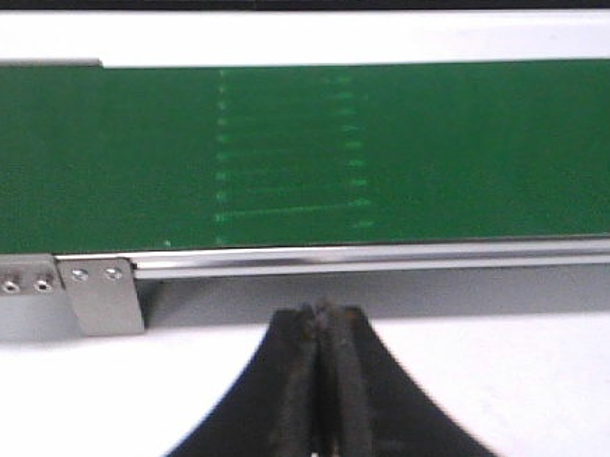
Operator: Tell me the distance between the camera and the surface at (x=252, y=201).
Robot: about 354 mm
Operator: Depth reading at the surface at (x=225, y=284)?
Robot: about 404 mm
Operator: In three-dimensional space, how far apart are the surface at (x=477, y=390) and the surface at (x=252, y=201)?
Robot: about 155 mm
